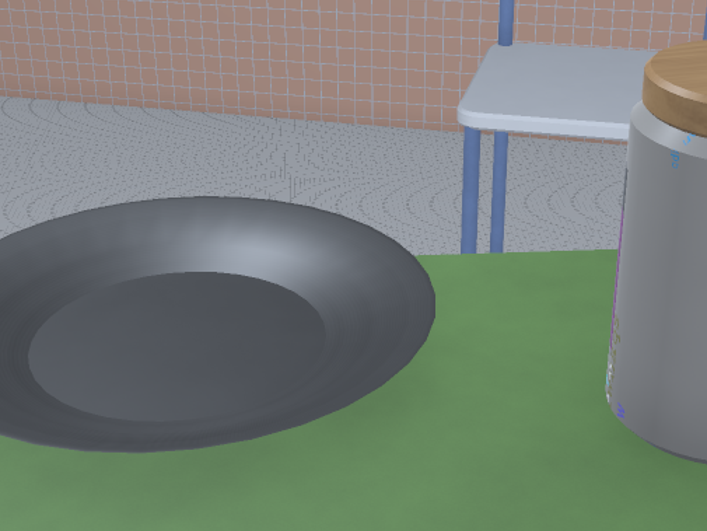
The depth of point (132, 321) is 0.57 m.
From the lens, the plate at pixel (168, 324) is about 0.57 m away.
Out of point (21, 247) and point (354, 212), the one further from the camera is point (354, 212).
Looking through the camera, point (454, 371) is about 0.53 m away.
